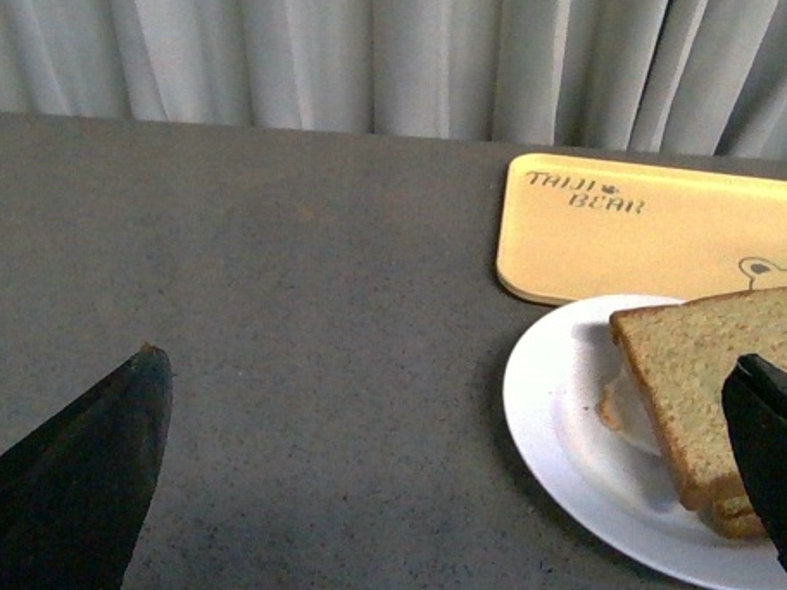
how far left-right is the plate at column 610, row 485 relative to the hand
4.5 inches right
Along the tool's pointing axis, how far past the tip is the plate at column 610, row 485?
6.7 inches
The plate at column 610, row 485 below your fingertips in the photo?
yes
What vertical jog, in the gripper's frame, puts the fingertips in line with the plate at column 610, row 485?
9.2 inches down
